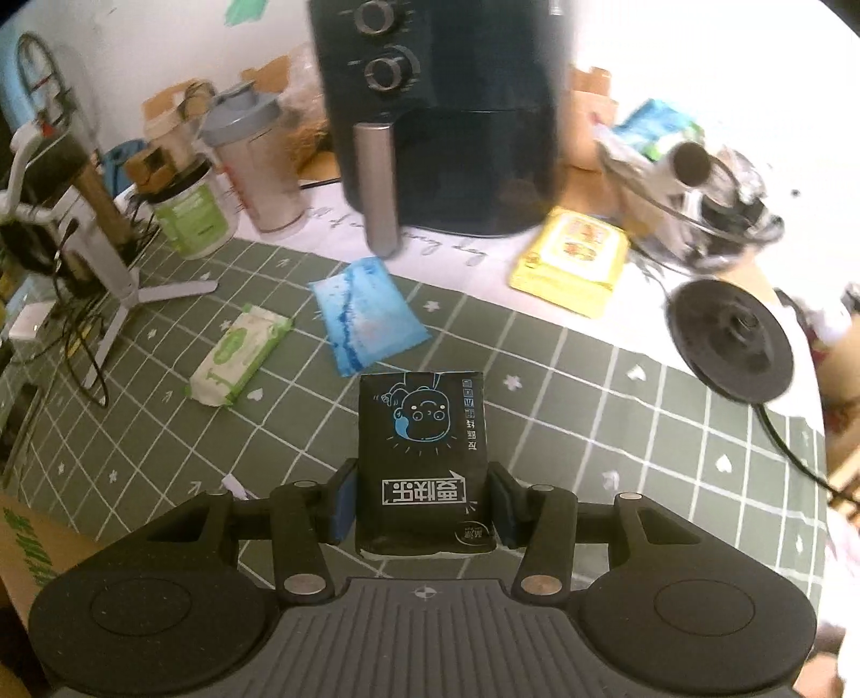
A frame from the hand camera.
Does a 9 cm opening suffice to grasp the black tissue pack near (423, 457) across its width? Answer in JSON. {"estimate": true}
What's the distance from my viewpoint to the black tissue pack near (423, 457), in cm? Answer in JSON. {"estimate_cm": 13.3}
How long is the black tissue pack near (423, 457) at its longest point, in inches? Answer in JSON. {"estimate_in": 2.5}
